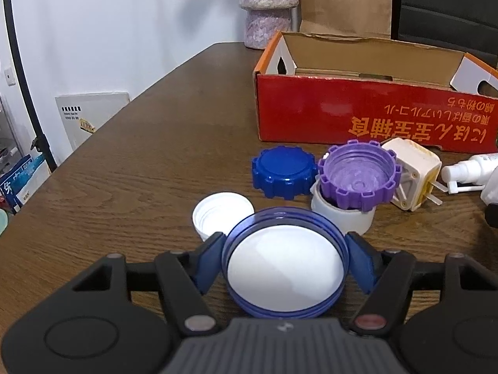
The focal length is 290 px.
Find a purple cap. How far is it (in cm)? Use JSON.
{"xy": [359, 174], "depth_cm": 18.7}
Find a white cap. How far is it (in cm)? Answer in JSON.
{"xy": [220, 211], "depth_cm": 19.2}
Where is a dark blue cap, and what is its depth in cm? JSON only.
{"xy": [283, 171], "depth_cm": 22.8}
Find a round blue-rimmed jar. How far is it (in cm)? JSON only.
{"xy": [298, 216], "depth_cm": 15.8}
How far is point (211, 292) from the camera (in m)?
0.16
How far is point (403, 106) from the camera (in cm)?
25.8
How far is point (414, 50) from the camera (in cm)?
43.6
